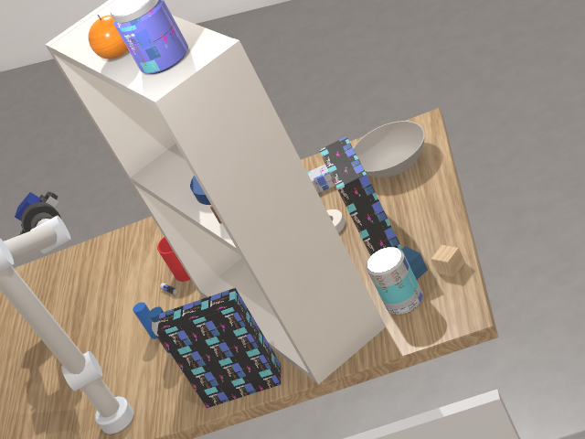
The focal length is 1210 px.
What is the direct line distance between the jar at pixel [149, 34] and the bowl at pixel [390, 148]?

3 feet

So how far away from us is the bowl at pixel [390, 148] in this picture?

9 feet

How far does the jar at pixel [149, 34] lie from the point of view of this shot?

6 feet

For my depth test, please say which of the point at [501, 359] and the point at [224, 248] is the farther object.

the point at [501, 359]

